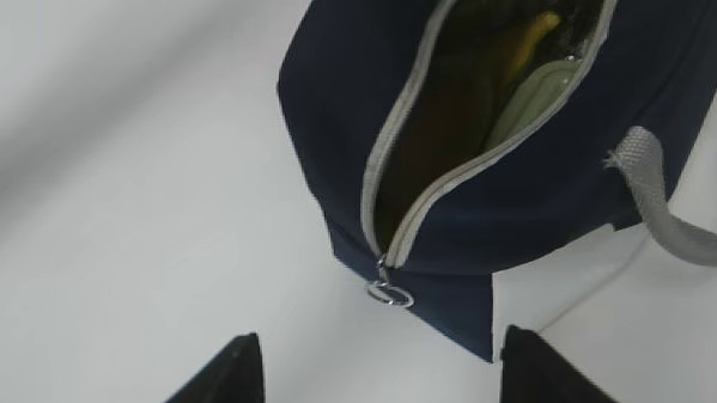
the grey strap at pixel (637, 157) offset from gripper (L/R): Right by 9.5 cm.
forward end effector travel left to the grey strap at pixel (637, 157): 10.6 cm.
